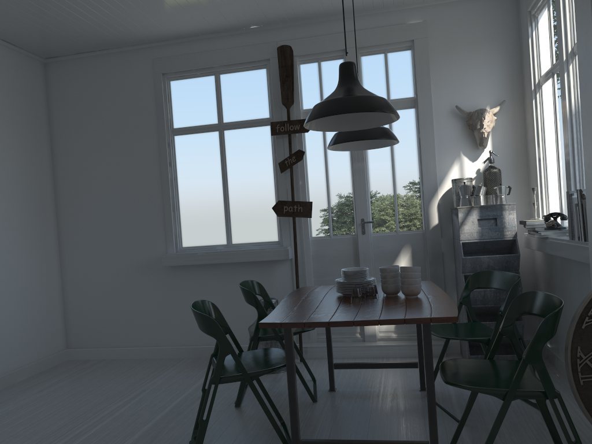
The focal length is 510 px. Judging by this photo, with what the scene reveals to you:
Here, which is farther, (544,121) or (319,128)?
(544,121)

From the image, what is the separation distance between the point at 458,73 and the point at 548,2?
108 cm

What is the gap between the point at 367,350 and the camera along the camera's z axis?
17.7ft

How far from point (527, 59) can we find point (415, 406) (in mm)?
3453

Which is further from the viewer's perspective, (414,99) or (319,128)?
(414,99)

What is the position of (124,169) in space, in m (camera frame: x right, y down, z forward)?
(-2.03, -0.73, 6.07)

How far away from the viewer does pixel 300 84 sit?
18.7 feet

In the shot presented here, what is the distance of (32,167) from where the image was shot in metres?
5.91

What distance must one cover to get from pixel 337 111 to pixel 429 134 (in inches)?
96.9

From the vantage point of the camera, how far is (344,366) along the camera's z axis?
443 centimetres

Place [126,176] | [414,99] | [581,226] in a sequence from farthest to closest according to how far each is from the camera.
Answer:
[126,176], [414,99], [581,226]

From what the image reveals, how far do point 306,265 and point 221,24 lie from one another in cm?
278

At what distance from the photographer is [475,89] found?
5.28 m

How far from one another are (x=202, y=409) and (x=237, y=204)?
10.2ft

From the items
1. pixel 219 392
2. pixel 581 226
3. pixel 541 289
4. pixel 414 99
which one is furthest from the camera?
pixel 414 99

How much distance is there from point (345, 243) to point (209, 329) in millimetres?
2778

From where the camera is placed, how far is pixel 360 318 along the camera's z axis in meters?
2.84

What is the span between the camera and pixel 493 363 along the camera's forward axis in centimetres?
303

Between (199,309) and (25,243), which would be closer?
(199,309)

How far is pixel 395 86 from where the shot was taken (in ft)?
18.0

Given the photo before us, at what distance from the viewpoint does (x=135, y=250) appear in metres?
6.07

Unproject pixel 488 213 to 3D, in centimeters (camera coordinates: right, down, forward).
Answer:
(175, -17, 468)

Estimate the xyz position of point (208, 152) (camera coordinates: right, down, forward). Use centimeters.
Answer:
(-101, -91, 592)
